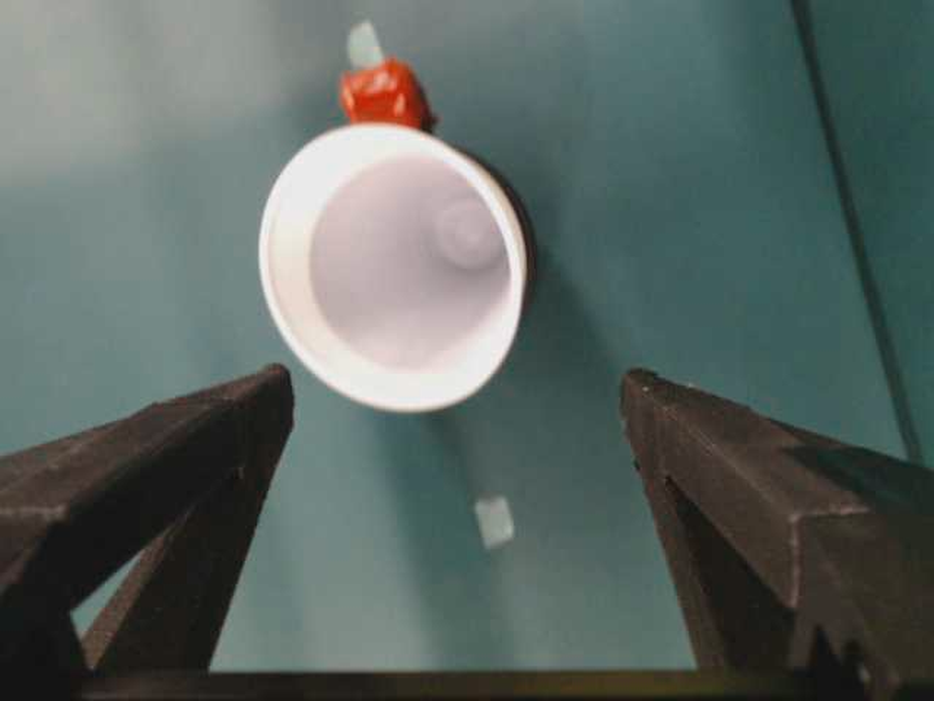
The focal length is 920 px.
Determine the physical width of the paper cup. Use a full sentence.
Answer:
The paper cup measures 7.7cm across.
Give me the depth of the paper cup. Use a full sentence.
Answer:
The camera's distance to the paper cup comes out to 30.2cm.
